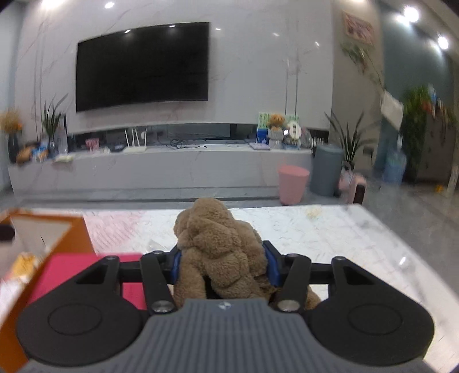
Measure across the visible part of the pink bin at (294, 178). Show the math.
Actual size ≈ 18.7 cm
Opposite edges: (279, 184), (306, 184)
Apparent size = 306 - 279 = 27 px
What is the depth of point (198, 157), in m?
1.602
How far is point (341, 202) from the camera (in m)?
1.494
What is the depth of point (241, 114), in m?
1.748
